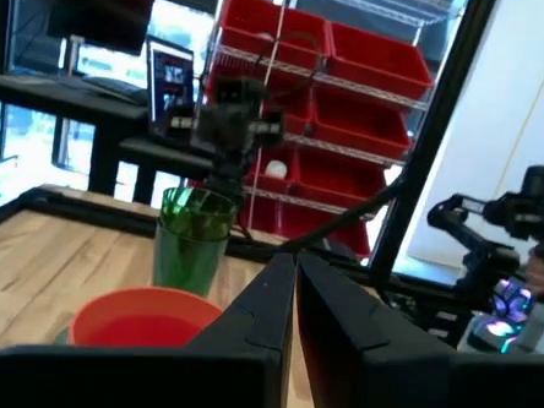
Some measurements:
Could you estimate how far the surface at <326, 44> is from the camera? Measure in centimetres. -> It's 225.7 cm away.
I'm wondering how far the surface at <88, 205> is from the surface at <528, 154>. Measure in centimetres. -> Best guess: 316.1 cm.
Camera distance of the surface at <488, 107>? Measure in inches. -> Somewhere near 113.0 in.
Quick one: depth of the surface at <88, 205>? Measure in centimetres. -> Looks like 80.8 cm.
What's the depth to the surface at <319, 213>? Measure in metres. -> 2.370 m.
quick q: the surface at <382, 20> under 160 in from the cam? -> Yes.
